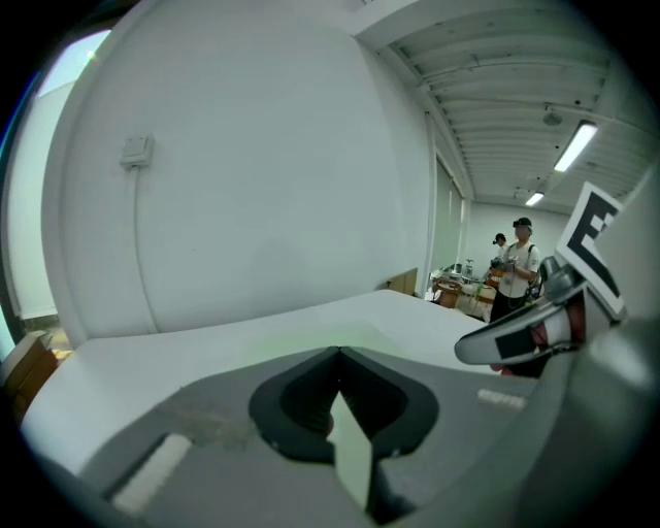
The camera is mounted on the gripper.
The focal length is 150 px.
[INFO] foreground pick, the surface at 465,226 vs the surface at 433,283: surface at 433,283
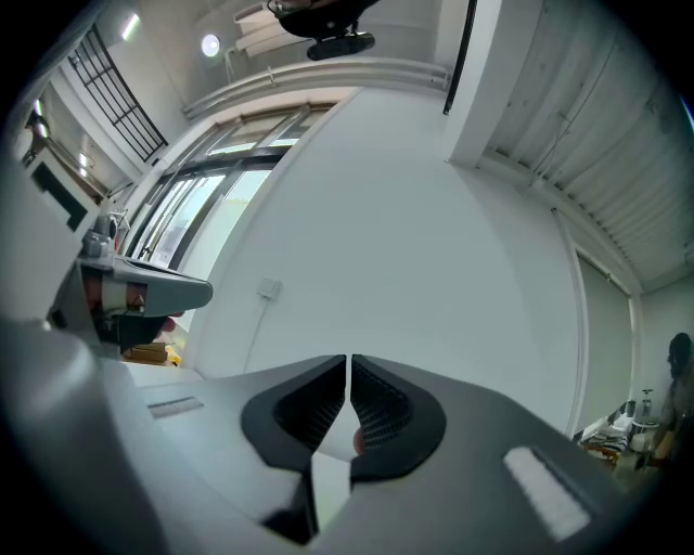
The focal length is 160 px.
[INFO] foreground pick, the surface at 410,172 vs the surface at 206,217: surface at 410,172
